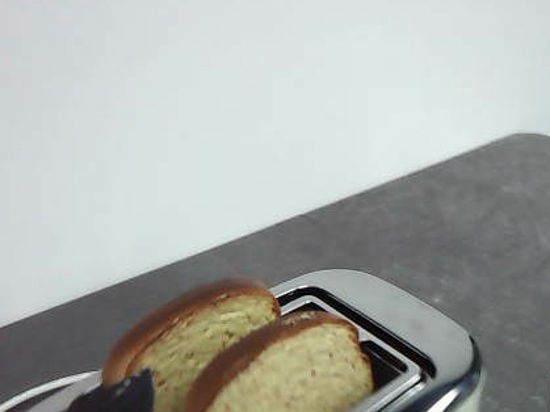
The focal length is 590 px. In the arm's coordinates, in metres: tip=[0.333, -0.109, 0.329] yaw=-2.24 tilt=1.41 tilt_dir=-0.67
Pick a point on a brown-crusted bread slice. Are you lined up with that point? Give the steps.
Brown-crusted bread slice: at (184, 332)
Spot straight below the gripper: below the picture
Offset right in the picture ≈ -0.094 m
Offset up in the picture ≈ 0.155 m
Picture right, in the arm's axes = (cos(yaw), sin(yaw)) = (cos(-2.24), sin(-2.24)) = (-0.620, -0.784)
Picture up, in the arm's axes = (-sin(yaw), cos(yaw)) = (0.784, -0.620)
Move = offset right · picture right + offset up · picture up = -0.094 · (-0.620, -0.784) + 0.155 · (0.784, -0.620) = (0.180, -0.022) m
New position = tip + move = (0.333, -0.109) + (0.180, -0.022) = (0.513, -0.131) m
Length of the move = √(0.180² + (-0.022)²) = 0.181 m
Lined up (within 0.02 m)? 0.181 ≥ 0.02, so no
